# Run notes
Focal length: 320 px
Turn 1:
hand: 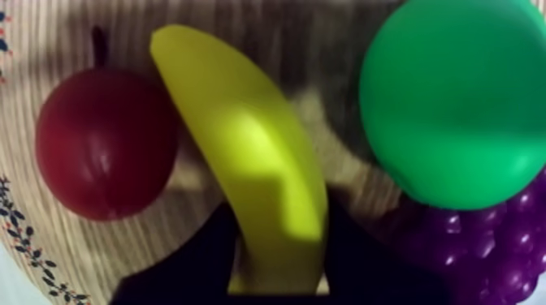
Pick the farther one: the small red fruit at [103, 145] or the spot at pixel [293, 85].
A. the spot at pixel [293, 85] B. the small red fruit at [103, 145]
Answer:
A
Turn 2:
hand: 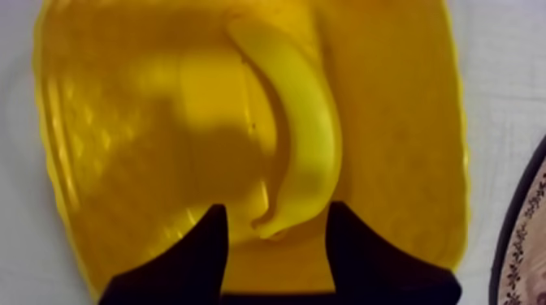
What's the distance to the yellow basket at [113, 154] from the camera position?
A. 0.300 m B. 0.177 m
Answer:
B
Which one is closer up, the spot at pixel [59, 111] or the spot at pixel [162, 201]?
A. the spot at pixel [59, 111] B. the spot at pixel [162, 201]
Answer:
A
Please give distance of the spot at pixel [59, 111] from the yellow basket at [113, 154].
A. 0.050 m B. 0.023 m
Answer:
A
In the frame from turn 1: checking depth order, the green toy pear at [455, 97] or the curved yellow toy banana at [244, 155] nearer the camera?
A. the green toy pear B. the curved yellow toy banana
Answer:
A
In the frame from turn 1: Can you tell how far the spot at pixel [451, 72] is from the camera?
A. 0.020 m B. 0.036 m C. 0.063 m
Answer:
C
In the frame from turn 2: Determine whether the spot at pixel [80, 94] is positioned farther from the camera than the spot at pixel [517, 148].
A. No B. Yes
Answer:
A
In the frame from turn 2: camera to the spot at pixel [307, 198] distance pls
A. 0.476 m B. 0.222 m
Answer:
B
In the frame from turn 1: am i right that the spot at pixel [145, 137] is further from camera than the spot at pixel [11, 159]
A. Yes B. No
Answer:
B
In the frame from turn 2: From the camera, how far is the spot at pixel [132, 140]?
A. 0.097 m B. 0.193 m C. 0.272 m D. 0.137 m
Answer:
B
